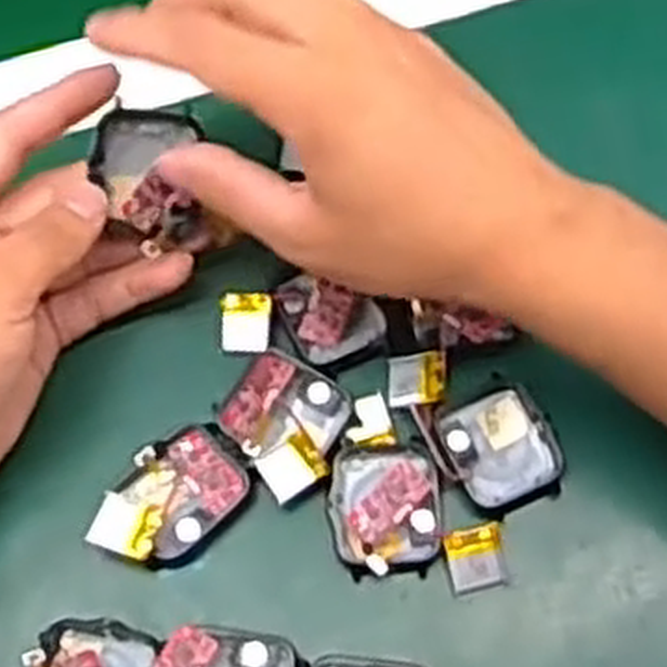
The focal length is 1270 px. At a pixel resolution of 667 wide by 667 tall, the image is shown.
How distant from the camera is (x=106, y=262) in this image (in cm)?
45.8

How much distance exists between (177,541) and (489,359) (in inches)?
5.00

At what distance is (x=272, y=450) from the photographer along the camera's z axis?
439mm

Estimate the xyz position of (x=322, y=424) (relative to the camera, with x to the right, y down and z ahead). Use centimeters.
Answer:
(-0.4, 3.2, 44.8)

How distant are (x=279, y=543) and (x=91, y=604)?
66mm

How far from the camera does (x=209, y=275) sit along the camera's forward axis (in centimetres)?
47.4

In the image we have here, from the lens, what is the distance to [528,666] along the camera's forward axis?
1.387ft

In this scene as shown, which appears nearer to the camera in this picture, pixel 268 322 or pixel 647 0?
pixel 268 322

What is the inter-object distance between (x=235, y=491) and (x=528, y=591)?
0.350ft

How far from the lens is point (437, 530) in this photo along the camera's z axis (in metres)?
0.43

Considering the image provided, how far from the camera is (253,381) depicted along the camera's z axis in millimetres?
451

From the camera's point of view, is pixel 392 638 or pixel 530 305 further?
pixel 392 638

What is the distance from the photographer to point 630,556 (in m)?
0.43

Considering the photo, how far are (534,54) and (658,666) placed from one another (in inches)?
9.66

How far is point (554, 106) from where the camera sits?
50.8cm

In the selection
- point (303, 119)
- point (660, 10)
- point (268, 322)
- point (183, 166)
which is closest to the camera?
point (303, 119)

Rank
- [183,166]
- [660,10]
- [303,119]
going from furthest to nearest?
[660,10], [183,166], [303,119]

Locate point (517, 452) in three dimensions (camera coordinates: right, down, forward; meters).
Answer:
(0.065, 0.042, 0.447)

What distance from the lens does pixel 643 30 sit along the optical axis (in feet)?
1.69

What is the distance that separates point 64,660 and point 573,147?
0.27 meters

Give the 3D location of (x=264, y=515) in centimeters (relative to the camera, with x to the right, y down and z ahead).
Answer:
(-2.4, 6.4, 44.7)

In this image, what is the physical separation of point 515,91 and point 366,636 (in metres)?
0.23
